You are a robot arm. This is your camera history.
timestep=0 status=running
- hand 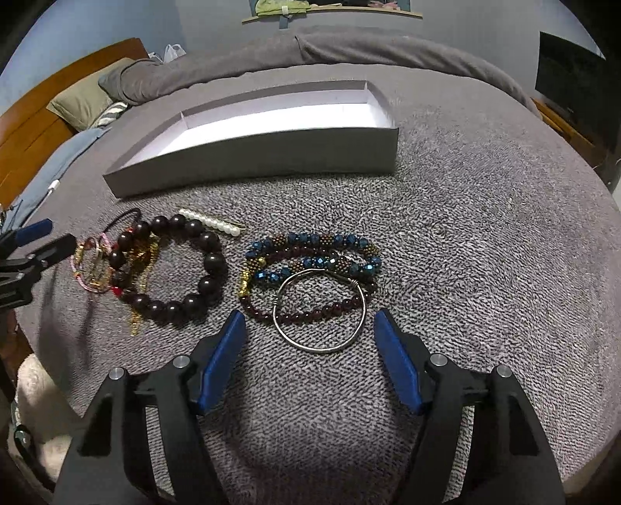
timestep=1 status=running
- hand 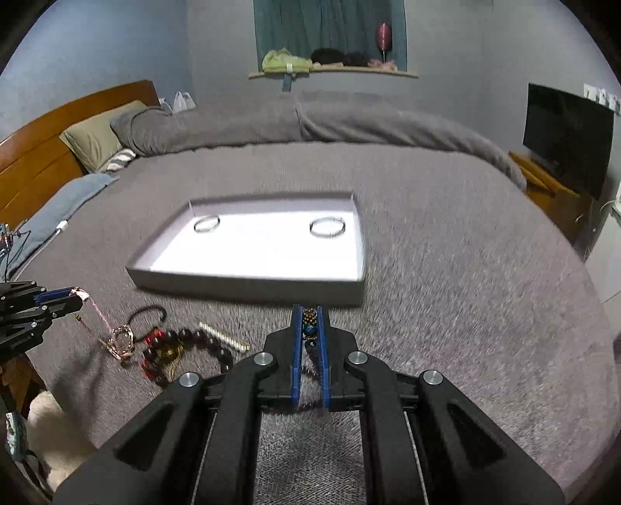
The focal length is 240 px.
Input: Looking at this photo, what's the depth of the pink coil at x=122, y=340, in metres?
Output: ~0.201 metres
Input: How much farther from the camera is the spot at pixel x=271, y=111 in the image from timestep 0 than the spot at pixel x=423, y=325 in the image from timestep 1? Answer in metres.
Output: 0.091 metres
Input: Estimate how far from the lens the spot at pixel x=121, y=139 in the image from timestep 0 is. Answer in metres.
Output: ~0.446 metres
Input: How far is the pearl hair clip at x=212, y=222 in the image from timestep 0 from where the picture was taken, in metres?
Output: ~0.150 metres
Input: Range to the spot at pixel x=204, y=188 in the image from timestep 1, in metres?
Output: ~0.519 metres
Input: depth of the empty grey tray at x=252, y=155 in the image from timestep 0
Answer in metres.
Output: ~0.161 metres
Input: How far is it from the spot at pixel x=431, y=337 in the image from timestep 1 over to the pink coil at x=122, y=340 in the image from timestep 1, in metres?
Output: ~0.330 metres
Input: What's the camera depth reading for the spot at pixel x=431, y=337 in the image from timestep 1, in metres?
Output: ~0.192 metres
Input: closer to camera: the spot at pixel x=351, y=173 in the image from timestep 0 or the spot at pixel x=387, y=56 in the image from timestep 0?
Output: the spot at pixel x=351, y=173 in the image from timestep 0
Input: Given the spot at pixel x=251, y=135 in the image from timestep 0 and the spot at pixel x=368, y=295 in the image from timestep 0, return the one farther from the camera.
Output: the spot at pixel x=251, y=135 in the image from timestep 0
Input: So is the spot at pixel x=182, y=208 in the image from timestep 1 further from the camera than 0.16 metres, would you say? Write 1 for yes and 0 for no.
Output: 1
